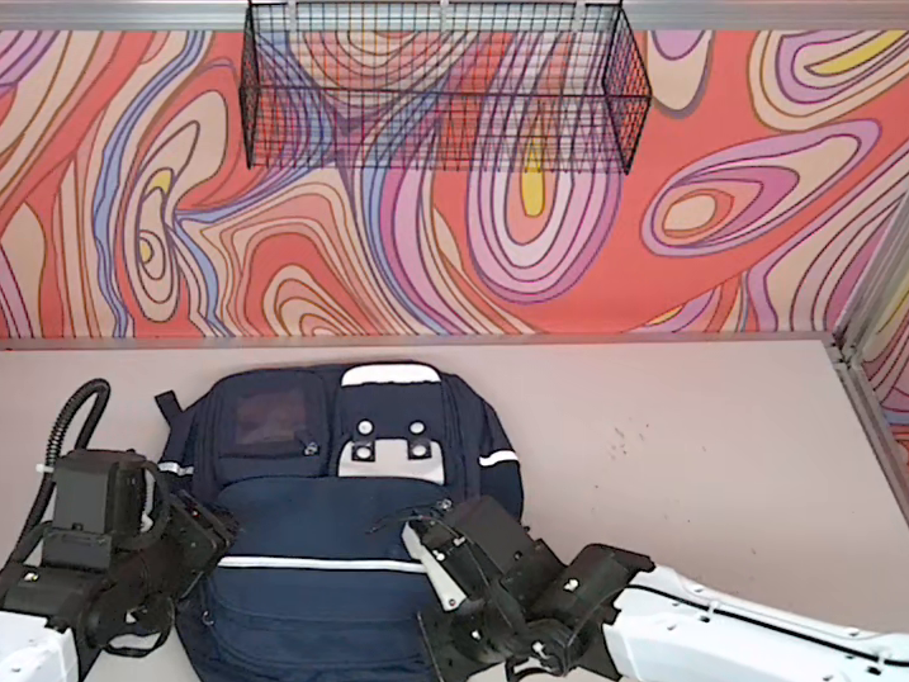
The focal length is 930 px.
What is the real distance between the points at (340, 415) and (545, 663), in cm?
47.0
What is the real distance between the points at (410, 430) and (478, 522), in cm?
34.1
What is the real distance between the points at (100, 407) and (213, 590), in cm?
21.7
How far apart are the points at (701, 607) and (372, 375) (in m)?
0.588
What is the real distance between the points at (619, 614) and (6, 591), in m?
0.388
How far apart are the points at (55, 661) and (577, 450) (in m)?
0.730
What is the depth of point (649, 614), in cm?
56.7
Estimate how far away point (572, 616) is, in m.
0.605
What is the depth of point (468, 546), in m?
0.664
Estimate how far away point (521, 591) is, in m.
0.664
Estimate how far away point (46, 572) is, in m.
0.606
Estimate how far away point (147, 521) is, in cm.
77.0
